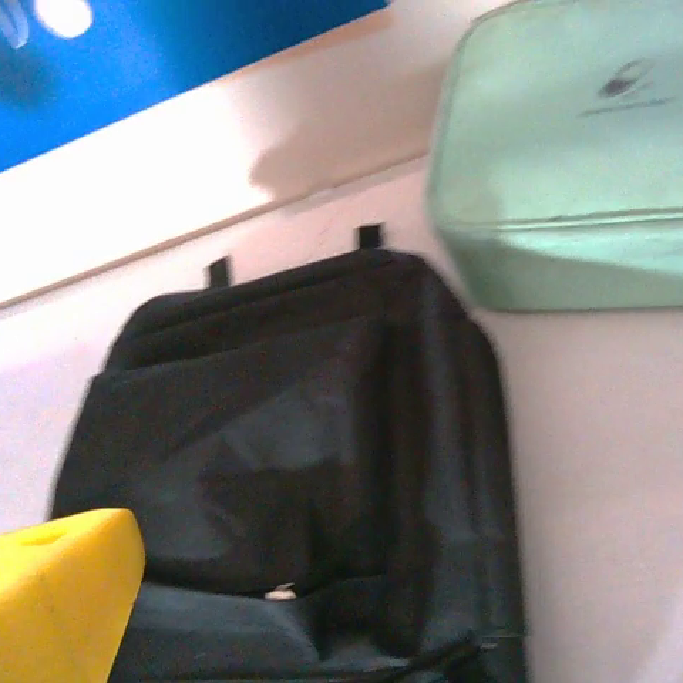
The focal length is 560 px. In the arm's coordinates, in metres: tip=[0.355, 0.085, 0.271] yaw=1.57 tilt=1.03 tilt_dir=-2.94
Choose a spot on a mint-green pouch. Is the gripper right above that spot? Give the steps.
Mint-green pouch: at (642, 158)
Where the gripper would land: (564, 631)
Error right in the picture ~ 0.084 m
Error up in the picture ~ 0.239 m
Picture right, in the arm's axes = (cos(yaw), sin(yaw)) = (cos(1.57), sin(1.57)) = (0.001, 1.000)
Picture up, in the arm's axes = (-sin(yaw), cos(yaw)) = (-1.000, 0.001)
Move = error right * picture right + error up * picture up = 0.084 * (0.001, 1.000) + 0.239 * (-1.000, 0.001) = (-0.239, 0.084) m
Target = tip + move = (0.355, 0.085) + (-0.239, 0.084) = (0.116, 0.169) m
Distance to move = sqrt((-0.239)**2 + 0.084**2) = 0.253 m
Lined up (within 0.02 m)? 0.253 >= 0.02, so no
